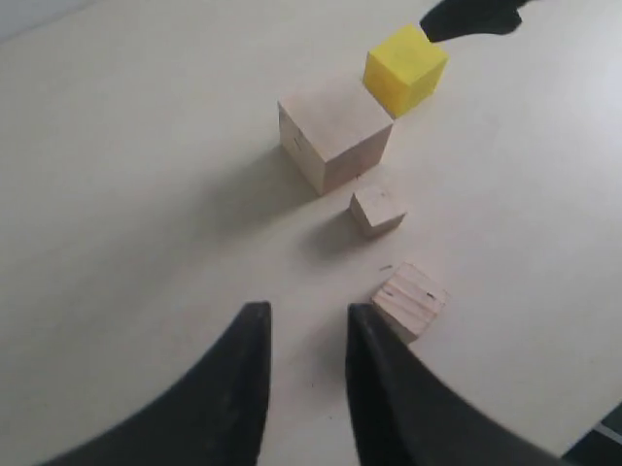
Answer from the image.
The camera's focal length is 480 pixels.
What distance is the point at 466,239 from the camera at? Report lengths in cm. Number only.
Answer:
48.3
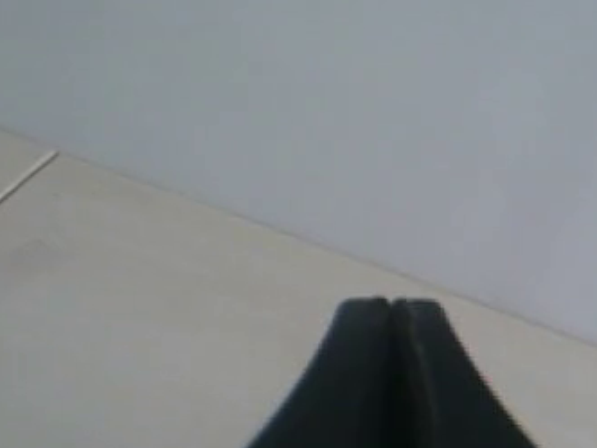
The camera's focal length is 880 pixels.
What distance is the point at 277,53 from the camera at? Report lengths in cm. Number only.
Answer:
68.6
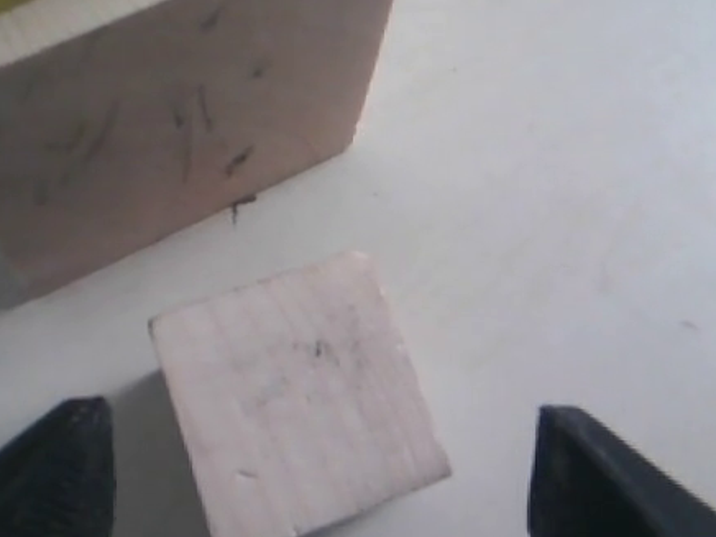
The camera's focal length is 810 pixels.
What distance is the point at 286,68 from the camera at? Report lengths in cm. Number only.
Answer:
13.6
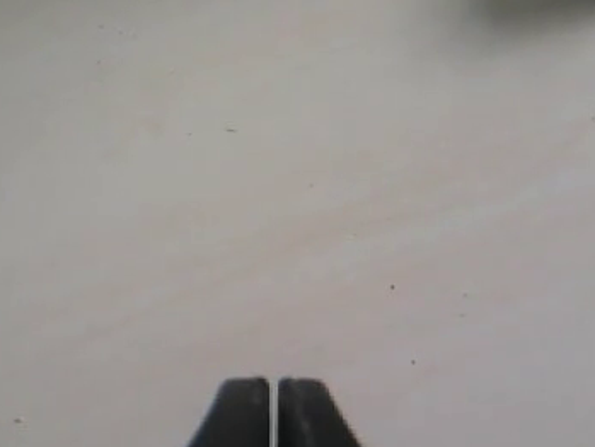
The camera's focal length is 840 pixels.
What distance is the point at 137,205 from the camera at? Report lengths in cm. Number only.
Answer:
33.9
